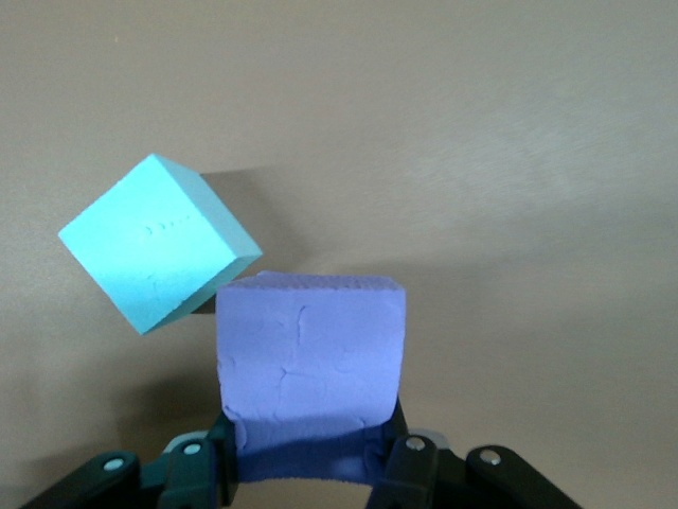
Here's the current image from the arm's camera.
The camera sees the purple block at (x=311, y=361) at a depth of 12.2 cm.
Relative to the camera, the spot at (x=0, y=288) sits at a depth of 24.9 cm.
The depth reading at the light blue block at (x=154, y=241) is 18.6 cm.
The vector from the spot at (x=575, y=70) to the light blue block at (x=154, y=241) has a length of 24.8 cm.
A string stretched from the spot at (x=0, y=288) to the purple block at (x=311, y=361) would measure 23.7 cm.
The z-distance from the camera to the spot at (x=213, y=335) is 24.7 cm.
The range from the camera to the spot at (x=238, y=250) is 19.7 cm.
